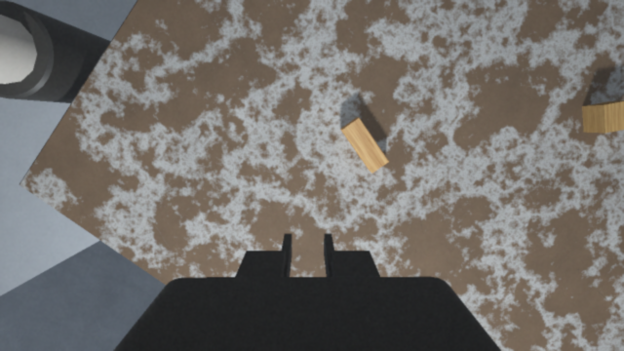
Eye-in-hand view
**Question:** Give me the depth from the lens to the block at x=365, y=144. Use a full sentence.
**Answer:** The block at x=365, y=144 sits 0.337 m from the camera.

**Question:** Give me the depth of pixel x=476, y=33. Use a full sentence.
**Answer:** Pixel x=476, y=33 sits 0.340 m from the camera.

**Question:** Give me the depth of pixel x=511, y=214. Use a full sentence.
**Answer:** Pixel x=511, y=214 sits 0.368 m from the camera.

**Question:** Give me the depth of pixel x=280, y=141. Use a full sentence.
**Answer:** Pixel x=280, y=141 sits 0.357 m from the camera.

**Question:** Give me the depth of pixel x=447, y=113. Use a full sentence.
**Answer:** Pixel x=447, y=113 sits 0.352 m from the camera.

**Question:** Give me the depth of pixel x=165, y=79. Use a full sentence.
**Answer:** Pixel x=165, y=79 sits 0.347 m from the camera.

